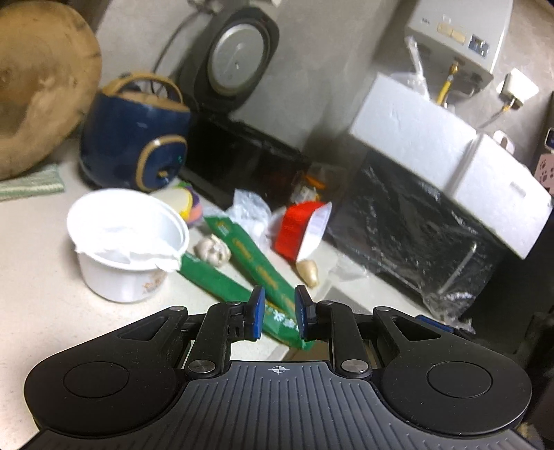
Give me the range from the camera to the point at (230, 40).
Estimated at 51.7 centimetres.
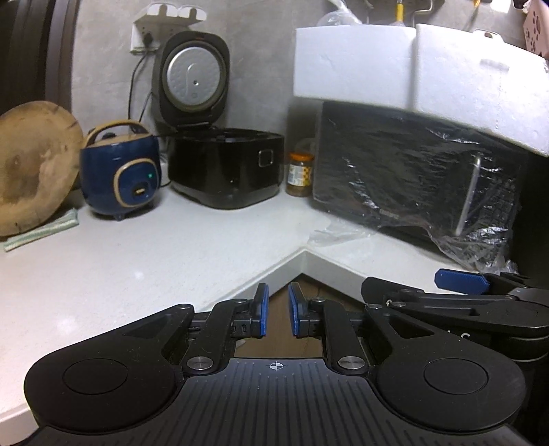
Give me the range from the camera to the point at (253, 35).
Estimated at 70.6 centimetres.
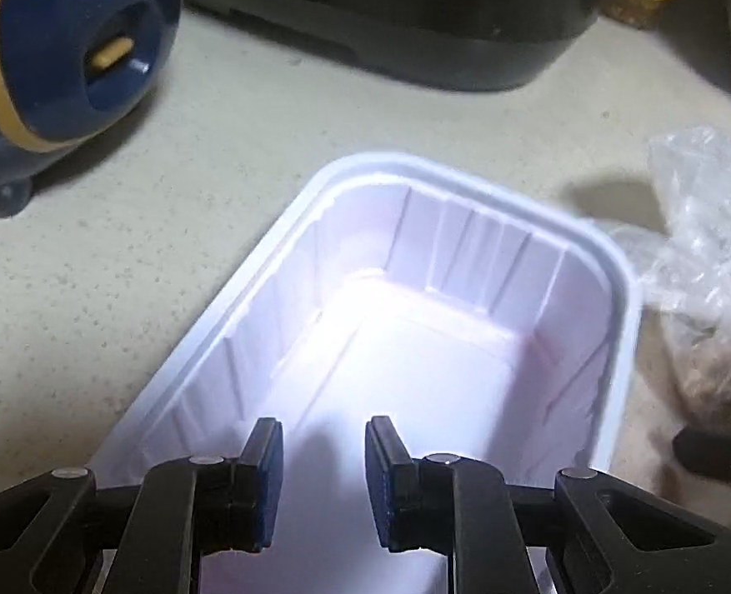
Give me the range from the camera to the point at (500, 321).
Estimated at 24.8 centimetres.
